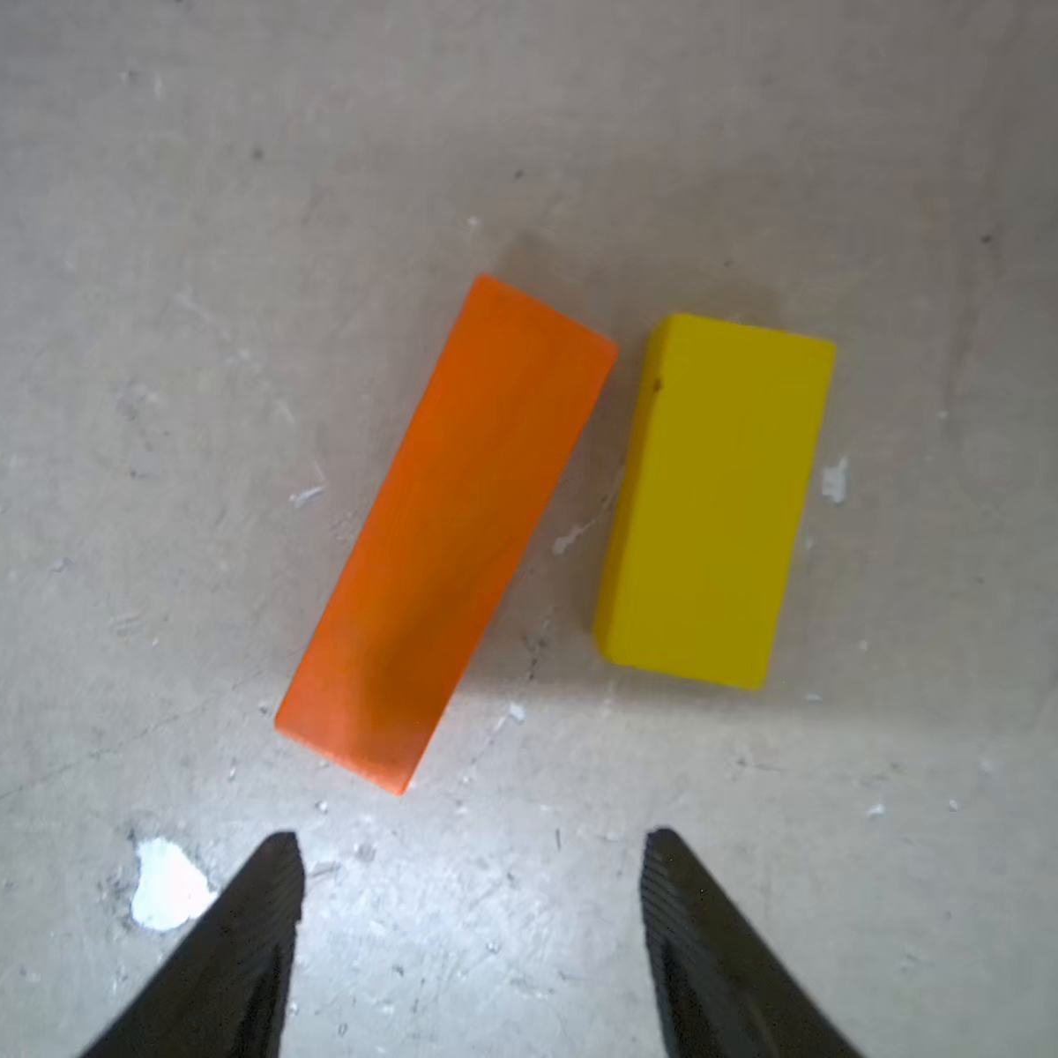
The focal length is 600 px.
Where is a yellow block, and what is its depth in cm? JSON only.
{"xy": [714, 501], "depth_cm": 10.7}
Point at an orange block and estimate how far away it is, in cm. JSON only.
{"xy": [447, 532], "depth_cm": 11.1}
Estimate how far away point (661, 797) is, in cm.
12.8
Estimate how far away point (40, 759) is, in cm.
13.3
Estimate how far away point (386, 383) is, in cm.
12.3
